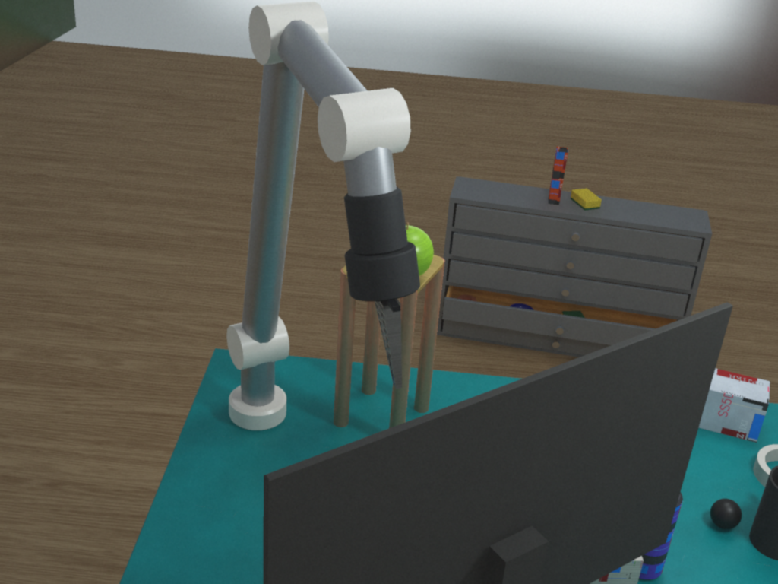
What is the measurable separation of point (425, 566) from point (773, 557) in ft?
2.216

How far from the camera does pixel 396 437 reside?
0.815m

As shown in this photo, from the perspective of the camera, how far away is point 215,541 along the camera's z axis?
1.334 metres

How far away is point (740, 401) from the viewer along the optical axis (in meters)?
1.573

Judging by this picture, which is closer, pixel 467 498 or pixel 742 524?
pixel 467 498

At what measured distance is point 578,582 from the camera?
111.4cm

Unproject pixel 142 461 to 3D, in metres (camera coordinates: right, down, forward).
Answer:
(-0.686, 0.473, 2.783)

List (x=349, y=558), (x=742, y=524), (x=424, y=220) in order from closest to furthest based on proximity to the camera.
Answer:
(x=349, y=558) → (x=742, y=524) → (x=424, y=220)

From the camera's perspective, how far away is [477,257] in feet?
10.692

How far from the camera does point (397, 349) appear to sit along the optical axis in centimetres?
108.3

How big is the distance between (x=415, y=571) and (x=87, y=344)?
8.346ft

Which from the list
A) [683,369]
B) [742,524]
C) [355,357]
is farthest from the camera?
[355,357]

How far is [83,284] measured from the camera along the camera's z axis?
3576 mm

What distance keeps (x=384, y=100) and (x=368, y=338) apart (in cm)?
62.8

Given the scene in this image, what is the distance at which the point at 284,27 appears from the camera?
1149mm

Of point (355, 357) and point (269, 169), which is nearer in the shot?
point (269, 169)

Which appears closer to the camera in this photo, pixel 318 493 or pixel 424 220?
pixel 318 493

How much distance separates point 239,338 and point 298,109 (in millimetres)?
385

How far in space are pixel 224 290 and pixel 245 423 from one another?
2.124 m

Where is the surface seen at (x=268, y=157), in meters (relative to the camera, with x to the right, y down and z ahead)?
(-0.153, -0.171, 1.268)

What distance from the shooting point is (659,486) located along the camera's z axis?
1.120 m

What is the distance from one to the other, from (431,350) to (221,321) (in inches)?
78.34

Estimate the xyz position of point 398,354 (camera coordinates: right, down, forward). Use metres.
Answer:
(0.010, 0.068, 1.086)
